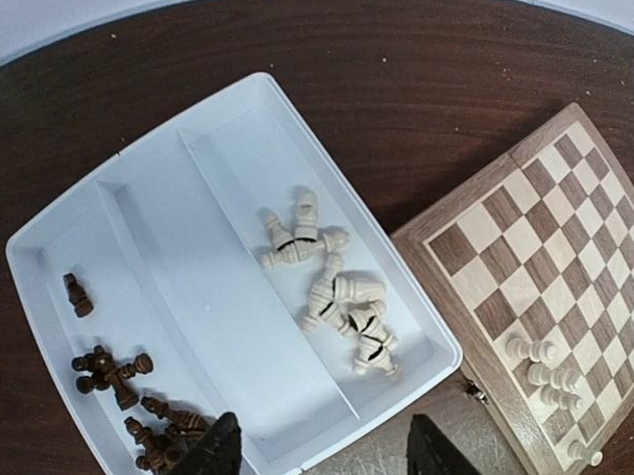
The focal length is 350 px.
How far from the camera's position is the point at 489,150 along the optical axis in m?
0.302

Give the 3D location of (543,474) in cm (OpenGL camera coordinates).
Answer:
(19.5, -20.2, -21.0)

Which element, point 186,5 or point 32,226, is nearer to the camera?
point 32,226

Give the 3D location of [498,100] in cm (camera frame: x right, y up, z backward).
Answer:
(19.0, 14.6, -31.7)

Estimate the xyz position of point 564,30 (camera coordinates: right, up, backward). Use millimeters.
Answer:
(357, 305, -364)

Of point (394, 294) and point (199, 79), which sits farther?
point (199, 79)

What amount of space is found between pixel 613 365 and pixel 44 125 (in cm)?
62.7

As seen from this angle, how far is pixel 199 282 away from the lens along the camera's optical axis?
10.16 inches

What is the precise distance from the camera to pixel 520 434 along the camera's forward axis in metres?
0.219

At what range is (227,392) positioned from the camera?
0.240 metres

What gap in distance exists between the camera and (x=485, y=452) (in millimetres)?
237

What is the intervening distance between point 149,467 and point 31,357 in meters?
0.153

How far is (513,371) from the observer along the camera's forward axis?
23.1 cm

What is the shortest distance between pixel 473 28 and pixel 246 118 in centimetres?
29.3

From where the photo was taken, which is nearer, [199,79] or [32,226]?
[32,226]

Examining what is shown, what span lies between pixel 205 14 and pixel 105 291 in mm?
311

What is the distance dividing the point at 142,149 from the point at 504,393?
343 millimetres

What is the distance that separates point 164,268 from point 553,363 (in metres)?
0.327

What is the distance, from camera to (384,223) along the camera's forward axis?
0.918ft

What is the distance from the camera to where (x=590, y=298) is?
0.809 feet

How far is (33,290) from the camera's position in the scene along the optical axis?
0.227 m
